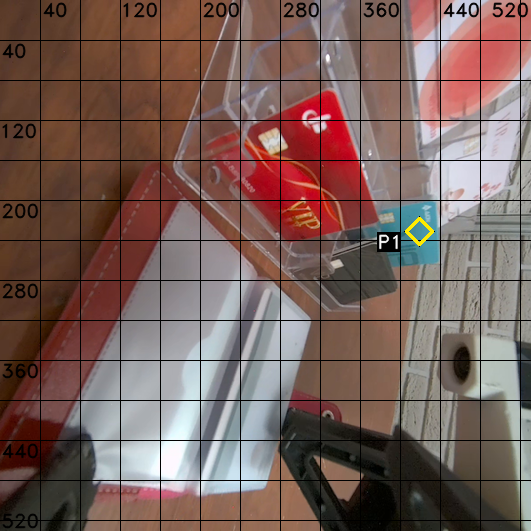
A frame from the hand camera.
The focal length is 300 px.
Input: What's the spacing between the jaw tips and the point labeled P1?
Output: I estimate 175 millimeters.
